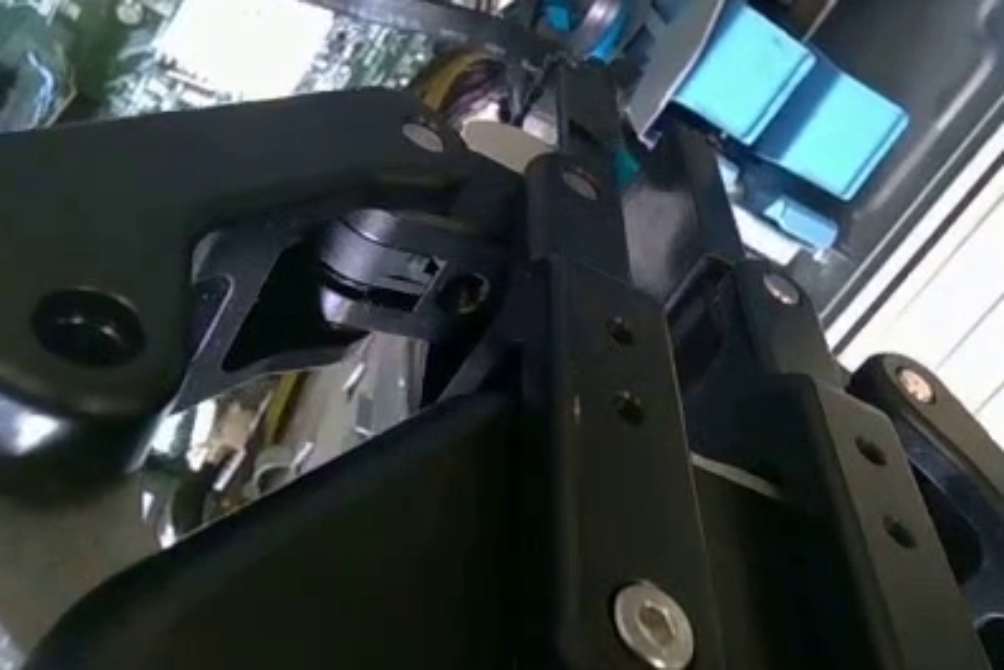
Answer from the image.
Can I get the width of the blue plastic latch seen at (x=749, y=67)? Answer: About 22 millimetres across.
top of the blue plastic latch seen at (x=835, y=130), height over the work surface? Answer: It reaches 151 millimetres.
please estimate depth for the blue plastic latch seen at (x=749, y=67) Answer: I'd say 225 millimetres.
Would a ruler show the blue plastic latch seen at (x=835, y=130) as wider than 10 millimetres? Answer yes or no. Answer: Yes.
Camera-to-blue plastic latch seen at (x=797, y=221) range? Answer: Roughly 241 millimetres.
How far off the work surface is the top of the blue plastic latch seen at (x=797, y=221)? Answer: It reaches 155 millimetres.
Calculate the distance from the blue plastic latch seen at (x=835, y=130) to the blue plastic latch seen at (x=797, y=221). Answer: Around 24 millimetres.
